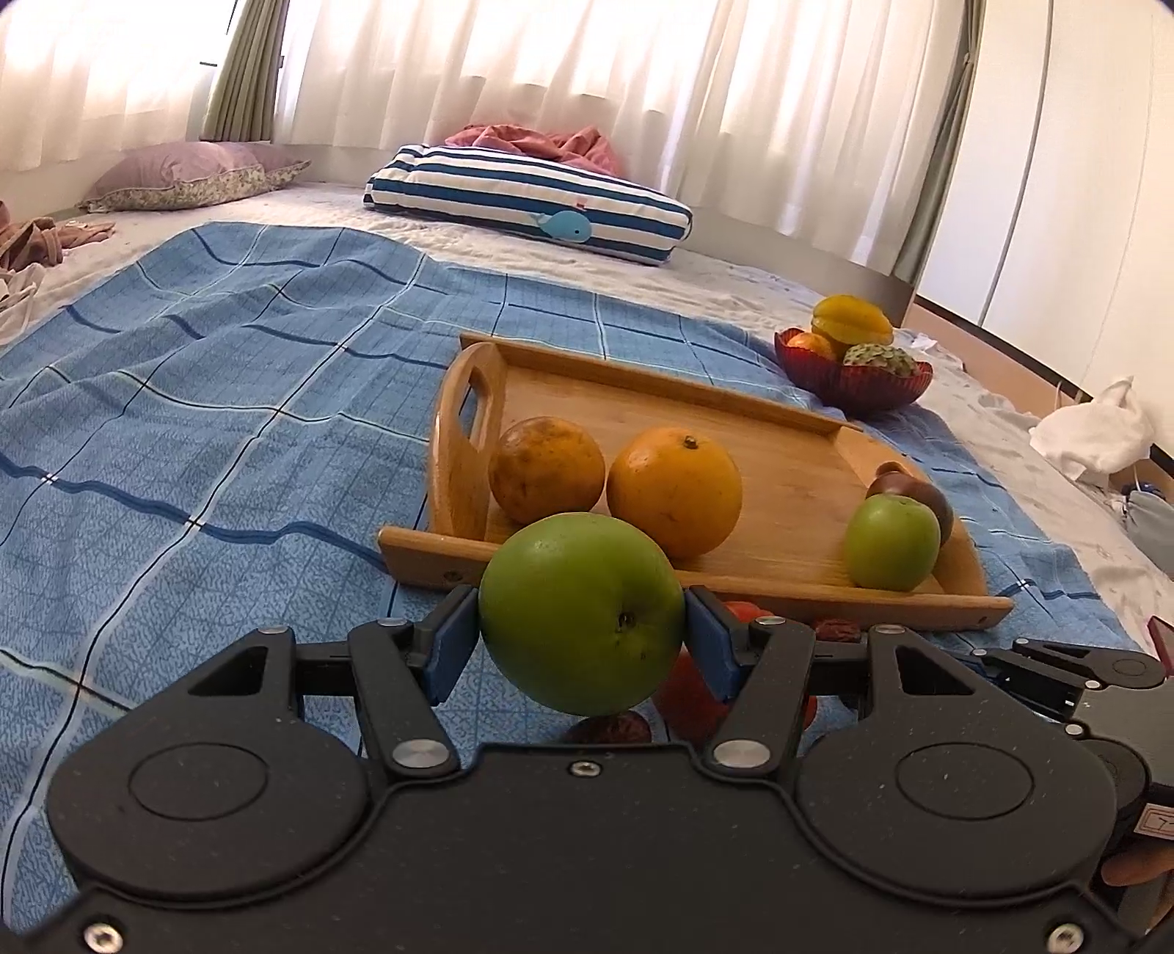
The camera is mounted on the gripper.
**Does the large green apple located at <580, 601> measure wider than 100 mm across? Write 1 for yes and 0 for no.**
0

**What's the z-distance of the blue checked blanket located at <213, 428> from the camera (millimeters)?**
Depth: 260 mm.

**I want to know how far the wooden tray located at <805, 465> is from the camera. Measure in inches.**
16.0 in.

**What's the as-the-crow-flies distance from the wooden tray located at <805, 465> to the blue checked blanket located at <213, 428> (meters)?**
Looks like 0.412 m.

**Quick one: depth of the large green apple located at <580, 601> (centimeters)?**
Estimated at 12.5 cm.

